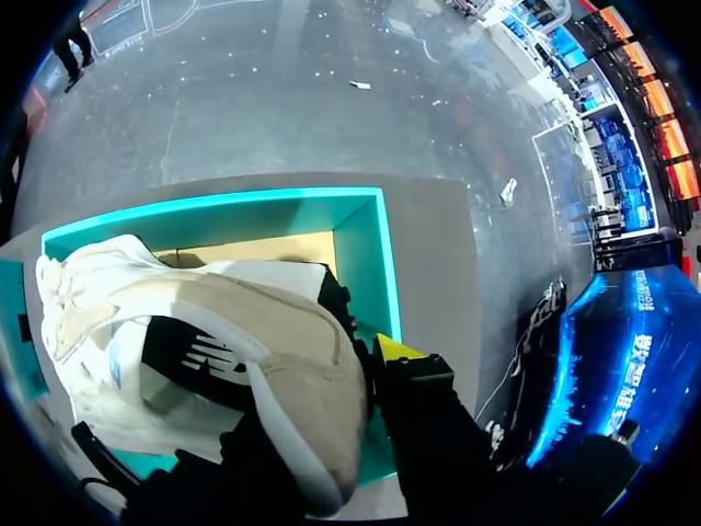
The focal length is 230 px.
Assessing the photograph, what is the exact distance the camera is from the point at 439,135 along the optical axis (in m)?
1.493

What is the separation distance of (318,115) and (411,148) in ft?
2.046

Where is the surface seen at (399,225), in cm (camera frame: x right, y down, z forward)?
(6.8, -4.3, 35.8)

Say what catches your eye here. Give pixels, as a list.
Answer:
- shoe [220,341]

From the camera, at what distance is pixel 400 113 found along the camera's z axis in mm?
1384

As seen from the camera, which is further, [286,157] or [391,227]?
[286,157]

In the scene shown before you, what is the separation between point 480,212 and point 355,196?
5.487 ft

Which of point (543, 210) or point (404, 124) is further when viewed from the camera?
point (543, 210)

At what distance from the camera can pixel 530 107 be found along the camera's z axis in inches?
98.00

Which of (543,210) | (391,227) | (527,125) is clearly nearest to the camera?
(391,227)

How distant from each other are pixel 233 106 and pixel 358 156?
0.798 m

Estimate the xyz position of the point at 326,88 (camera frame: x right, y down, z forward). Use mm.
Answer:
(-183, -1045, 1208)

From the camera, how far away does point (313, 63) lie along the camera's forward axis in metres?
1.196

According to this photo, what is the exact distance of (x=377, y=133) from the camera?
1296 millimetres

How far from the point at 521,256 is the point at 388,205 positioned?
200.8 centimetres

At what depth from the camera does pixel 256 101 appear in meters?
1.047

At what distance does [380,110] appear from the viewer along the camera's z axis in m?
1.328

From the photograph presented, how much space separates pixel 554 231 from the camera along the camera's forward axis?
213.2 centimetres
